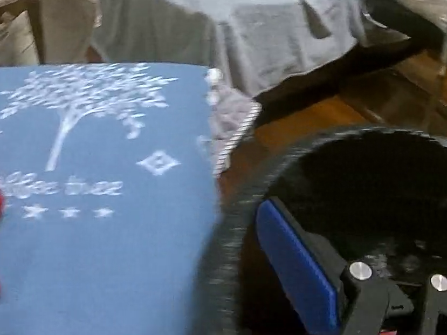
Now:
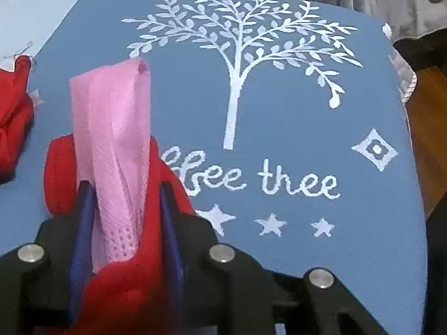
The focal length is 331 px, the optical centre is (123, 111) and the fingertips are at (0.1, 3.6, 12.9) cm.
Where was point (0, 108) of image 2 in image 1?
out of view
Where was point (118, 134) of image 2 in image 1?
out of view
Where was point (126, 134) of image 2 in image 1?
out of view
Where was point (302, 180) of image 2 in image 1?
[95, 185]
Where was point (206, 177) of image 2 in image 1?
[33, 188]
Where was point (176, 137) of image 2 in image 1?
[19, 166]
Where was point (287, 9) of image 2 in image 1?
[120, 73]
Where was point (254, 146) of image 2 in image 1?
[68, 167]
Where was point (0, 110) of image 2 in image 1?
out of view
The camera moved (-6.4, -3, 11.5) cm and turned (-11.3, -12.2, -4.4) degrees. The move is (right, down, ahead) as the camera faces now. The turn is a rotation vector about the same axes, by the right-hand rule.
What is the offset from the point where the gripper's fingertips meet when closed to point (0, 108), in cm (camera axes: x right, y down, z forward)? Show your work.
Match in image 1: out of view, so can't triangulate
Estimated depth ≈ 20.0 cm
Right of the camera ≈ -7.8 cm
Down from the camera ≈ -0.2 cm
From the fingertips = (right, down, depth) - fingertips = (-7.8, -0.2, 20.0) - (0.1, 3.6, 12.9) = (-7.9, -3.8, 7.1) cm
Between the fingers? no
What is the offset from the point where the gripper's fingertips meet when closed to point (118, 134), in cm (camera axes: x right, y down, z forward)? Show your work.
Match in image 1: out of view, so can't triangulate
Estimated depth ≈ 12.0 cm
Right of the camera = (x - centre x) · depth / focal length = (118 - 123) · 12.0 / 331 = -0.2 cm
Down from the camera = (y - centre y) · depth / focal length = (134 - 111) · 12.0 / 331 = 0.8 cm
From the fingertips = (right, down, depth) - fingertips = (-0.2, 0.8, 12.0) - (0.1, 3.6, 12.9) = (-0.3, -2.8, -0.9) cm
Between the fingers? no
